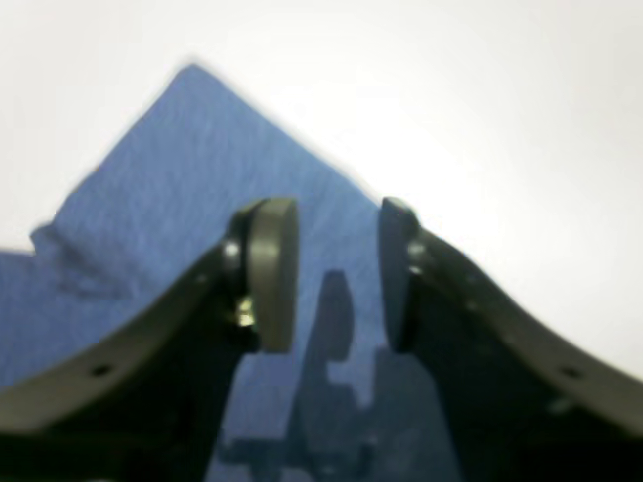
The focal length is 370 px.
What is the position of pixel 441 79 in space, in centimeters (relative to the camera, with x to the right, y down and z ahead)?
(7.2, -9.6, 21.2)

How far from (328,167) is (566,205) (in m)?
0.13

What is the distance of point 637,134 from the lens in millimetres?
183

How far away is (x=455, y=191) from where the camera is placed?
0.20 meters

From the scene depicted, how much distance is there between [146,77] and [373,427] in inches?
10.30

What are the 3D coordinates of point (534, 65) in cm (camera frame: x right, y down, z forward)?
(12.4, -10.2, 20.1)

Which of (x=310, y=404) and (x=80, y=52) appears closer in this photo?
(x=310, y=404)

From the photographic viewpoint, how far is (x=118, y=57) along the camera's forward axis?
26.9cm

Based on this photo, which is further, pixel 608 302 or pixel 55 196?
pixel 55 196

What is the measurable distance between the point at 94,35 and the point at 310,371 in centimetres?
27.9

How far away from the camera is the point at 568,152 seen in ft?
0.62

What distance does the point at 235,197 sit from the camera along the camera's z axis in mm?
231

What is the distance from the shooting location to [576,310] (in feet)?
0.57

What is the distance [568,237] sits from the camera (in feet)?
0.60

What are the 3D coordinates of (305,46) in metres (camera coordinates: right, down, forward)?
(-0.010, -0.124, 0.236)

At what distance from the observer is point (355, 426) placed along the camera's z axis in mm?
189

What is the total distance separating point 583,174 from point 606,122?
34 millimetres

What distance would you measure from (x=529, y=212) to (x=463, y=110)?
0.07 metres

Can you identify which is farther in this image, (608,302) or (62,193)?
(62,193)

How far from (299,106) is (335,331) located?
0.14m

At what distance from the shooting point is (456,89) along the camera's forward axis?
209 mm
